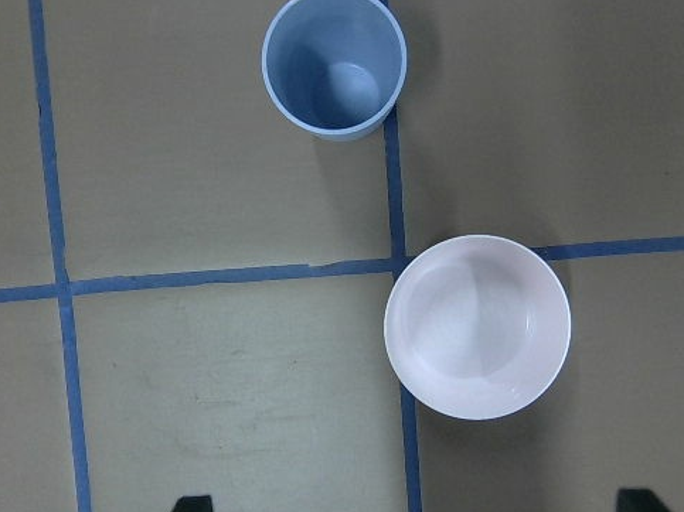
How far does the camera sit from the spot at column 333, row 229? Roughly 457 millimeters.
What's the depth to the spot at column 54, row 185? I'd estimate 465 millimeters.
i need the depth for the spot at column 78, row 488 That's 491 millimeters.
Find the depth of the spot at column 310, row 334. The depth is 466 millimeters.
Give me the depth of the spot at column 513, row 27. 434 millimeters, roughly.
